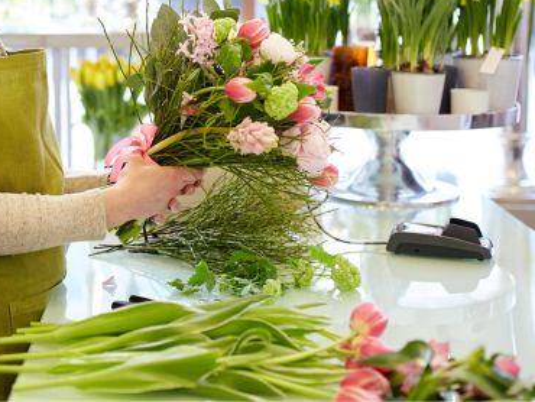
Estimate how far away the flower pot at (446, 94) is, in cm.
236.3
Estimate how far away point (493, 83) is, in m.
2.36
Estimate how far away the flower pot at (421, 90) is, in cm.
226.6
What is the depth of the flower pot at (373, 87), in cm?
228.9
